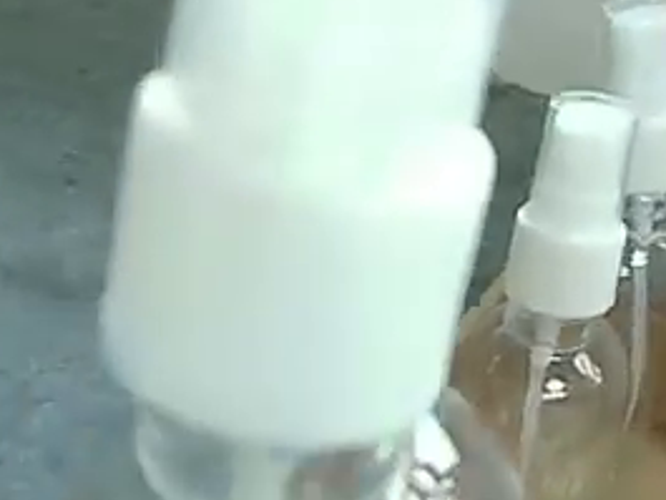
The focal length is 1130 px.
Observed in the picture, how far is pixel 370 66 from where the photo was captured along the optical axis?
67 millimetres

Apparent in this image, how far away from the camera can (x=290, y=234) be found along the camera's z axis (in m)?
0.07

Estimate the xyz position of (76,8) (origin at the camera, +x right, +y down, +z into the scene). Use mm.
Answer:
(-118, -111, 533)

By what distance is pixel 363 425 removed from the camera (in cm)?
7.9

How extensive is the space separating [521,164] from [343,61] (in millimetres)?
382

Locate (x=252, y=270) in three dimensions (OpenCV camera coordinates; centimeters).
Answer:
(-0.5, 0.1, 7.3)

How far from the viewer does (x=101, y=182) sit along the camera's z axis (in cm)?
43.6

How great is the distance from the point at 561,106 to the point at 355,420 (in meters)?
0.14

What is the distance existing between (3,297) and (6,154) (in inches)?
3.27

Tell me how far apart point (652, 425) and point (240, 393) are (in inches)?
11.35

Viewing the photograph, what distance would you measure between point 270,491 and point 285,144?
29 mm

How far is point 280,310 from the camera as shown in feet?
0.24

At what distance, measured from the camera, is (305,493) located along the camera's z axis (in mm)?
85

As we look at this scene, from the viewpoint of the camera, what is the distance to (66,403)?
1.153 ft

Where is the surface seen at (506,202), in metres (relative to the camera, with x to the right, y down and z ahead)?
(0.065, -0.018, 0.423)

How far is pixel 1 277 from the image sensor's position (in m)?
0.40

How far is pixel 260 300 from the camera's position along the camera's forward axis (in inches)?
2.90
